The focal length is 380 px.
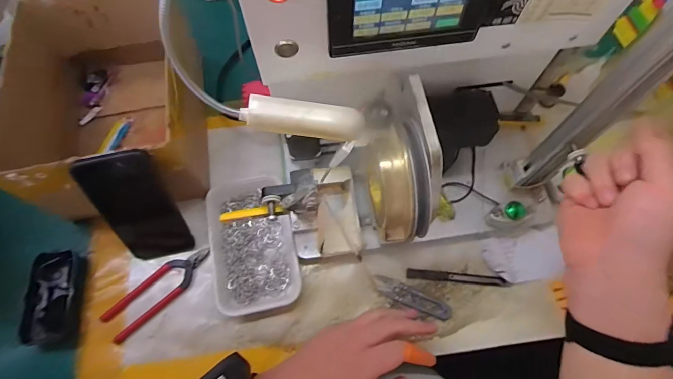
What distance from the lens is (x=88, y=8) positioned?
534mm

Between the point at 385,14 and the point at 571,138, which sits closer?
the point at 385,14

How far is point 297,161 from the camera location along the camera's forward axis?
0.501 metres

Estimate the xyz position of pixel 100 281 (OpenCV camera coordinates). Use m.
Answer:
(-0.295, 0.115, 0.474)

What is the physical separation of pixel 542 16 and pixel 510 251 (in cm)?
28.5

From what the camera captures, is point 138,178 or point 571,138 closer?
point 571,138

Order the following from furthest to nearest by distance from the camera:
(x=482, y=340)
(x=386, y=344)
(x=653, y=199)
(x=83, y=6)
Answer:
(x=83, y=6), (x=482, y=340), (x=386, y=344), (x=653, y=199)

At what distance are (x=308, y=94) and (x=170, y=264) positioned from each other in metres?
0.287

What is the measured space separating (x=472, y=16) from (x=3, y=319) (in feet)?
2.241

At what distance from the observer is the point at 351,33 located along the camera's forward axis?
324 millimetres

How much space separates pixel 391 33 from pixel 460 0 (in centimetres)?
6.0

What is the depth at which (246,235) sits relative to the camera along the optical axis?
1.644 ft

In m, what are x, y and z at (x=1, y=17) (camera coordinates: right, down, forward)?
(-0.562, -0.288, 0.635)

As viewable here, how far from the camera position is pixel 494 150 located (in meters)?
0.530

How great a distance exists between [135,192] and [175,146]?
0.357 ft

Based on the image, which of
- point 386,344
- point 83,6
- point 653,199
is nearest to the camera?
point 653,199

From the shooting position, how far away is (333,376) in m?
0.382

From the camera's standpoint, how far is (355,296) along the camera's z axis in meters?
0.474

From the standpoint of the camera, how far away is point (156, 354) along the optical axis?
44.2 centimetres

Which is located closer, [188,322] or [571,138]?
[571,138]

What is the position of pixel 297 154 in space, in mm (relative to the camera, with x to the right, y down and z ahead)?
(-52, -46, 495)

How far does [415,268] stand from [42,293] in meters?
0.455

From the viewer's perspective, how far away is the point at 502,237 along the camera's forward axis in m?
0.497
